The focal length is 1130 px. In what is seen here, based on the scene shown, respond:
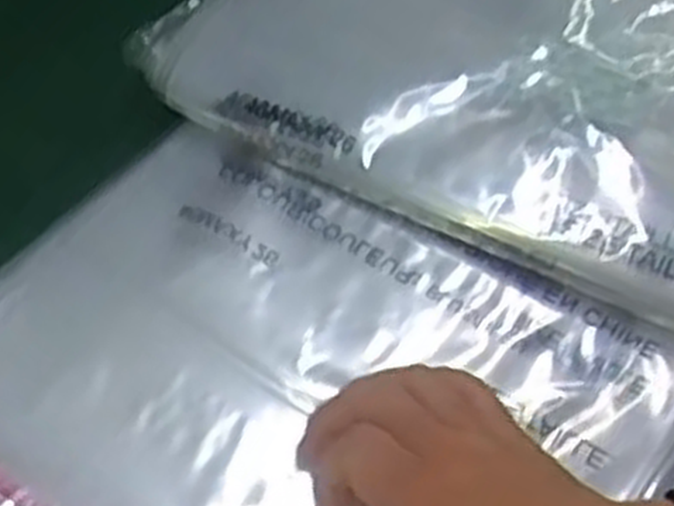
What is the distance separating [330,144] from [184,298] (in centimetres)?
9.6

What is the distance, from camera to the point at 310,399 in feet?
1.51

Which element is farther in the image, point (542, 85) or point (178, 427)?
point (542, 85)

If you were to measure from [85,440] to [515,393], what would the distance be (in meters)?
0.18

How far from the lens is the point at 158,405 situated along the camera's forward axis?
0.46 metres

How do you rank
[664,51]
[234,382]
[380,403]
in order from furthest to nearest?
[664,51] → [234,382] → [380,403]

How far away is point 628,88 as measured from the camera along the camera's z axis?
506mm

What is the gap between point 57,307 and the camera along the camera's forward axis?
48.6 cm

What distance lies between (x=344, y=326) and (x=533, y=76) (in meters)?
0.14

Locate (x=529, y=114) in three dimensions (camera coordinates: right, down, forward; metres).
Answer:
(0.085, -0.060, 0.502)

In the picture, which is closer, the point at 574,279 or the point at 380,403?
the point at 380,403

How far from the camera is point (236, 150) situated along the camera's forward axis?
0.53 m

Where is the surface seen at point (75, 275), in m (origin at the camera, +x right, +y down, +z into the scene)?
(-0.115, 0.010, 0.494)

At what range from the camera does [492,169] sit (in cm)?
49.5

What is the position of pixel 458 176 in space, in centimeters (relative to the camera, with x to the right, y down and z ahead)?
(5.3, -3.3, 49.9)

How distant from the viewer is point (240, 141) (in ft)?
1.74

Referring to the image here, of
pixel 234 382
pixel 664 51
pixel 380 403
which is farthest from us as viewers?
pixel 664 51

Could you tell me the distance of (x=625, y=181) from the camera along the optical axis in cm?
48.3

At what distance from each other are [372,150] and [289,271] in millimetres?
66

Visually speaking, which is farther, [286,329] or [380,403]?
[286,329]

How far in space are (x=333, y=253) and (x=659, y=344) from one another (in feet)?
0.47

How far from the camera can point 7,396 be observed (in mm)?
459

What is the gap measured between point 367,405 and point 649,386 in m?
0.12
